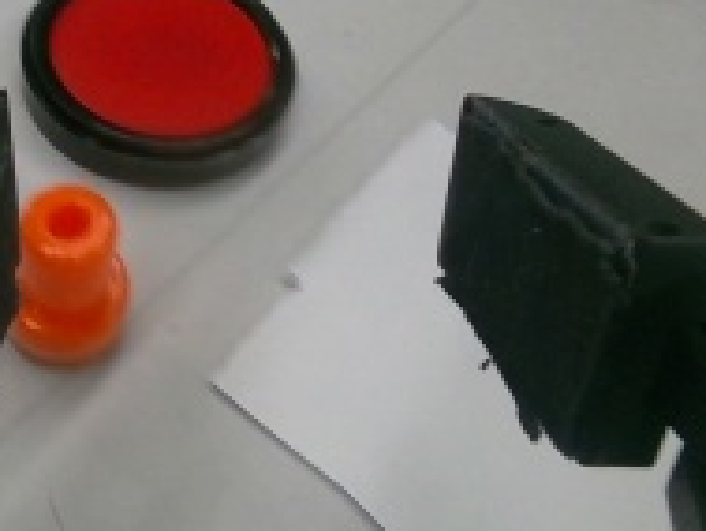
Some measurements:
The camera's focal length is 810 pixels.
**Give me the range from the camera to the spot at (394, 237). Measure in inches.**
8.0 in

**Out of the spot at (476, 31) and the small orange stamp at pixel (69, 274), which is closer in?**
the small orange stamp at pixel (69, 274)

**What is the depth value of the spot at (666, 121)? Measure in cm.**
25.8 cm

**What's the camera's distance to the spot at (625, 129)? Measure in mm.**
251 mm

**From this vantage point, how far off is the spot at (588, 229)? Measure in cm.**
9.2 cm

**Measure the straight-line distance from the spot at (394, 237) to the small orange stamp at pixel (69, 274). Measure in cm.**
8.9 cm

